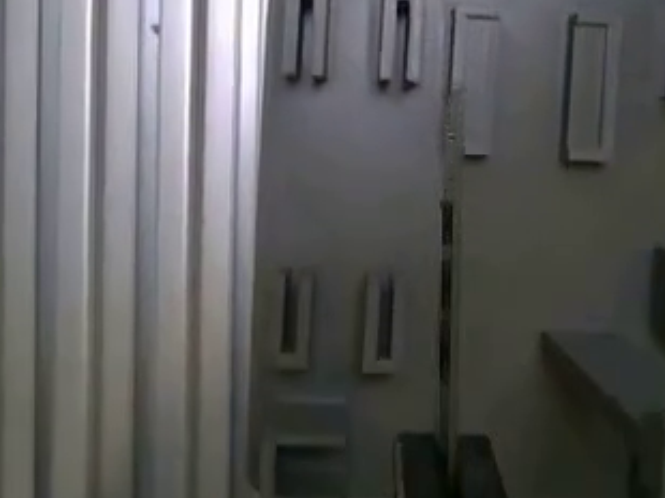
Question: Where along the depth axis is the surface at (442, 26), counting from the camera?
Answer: Close to 32.7 cm.

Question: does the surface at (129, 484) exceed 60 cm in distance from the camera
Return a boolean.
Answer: false

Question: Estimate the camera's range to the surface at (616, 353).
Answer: Roughly 30.1 cm from the viewpoint.

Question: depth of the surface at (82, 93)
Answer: Close to 34.0 cm.

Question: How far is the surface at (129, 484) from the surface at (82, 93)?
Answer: 16.0 cm

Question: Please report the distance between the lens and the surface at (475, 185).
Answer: It's roughly 33.4 cm from the lens.

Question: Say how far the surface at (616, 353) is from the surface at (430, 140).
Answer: roughly 10.7 cm

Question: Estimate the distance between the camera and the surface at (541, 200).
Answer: That's 33.4 cm.

